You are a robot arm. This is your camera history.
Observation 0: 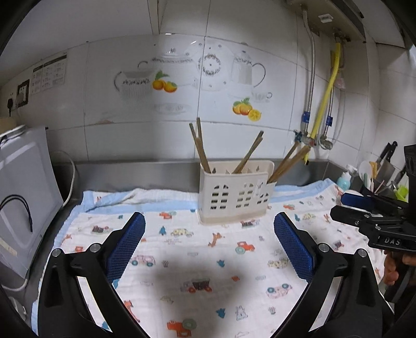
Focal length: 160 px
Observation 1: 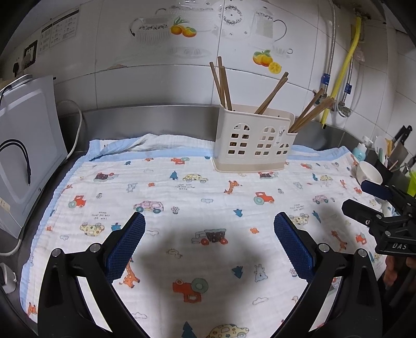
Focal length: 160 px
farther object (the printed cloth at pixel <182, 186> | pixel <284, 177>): Pixel <284, 177>.
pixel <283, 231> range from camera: 9.4 centimeters.
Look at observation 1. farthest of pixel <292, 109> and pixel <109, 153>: Pixel <292, 109>.
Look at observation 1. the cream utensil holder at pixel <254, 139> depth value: 32.0 centimeters.
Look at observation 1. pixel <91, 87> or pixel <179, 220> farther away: Pixel <91, 87>.
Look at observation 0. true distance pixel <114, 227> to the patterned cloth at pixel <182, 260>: 18.5 centimeters.
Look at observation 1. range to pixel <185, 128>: 41.4 centimeters.
